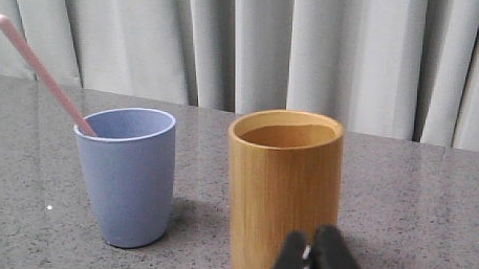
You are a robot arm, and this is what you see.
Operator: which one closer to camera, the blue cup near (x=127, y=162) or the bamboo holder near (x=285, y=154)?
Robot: bamboo holder
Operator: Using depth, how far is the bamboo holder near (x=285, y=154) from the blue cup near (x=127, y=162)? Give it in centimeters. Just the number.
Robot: 14.2
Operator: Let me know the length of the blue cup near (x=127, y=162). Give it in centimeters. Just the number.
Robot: 11.9
